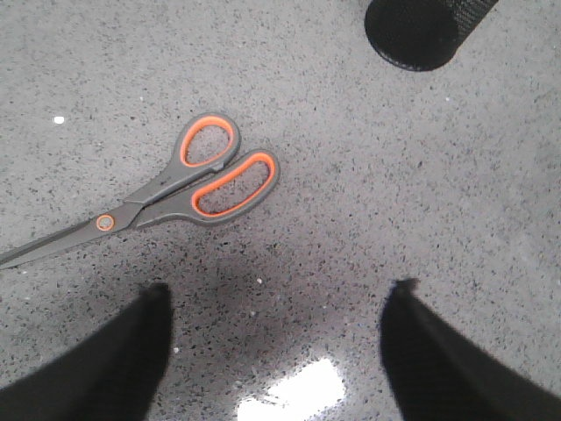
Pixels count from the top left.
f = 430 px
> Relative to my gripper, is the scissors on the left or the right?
It's left for the scissors.
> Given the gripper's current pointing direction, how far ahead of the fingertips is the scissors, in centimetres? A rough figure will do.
Close to 18 cm.
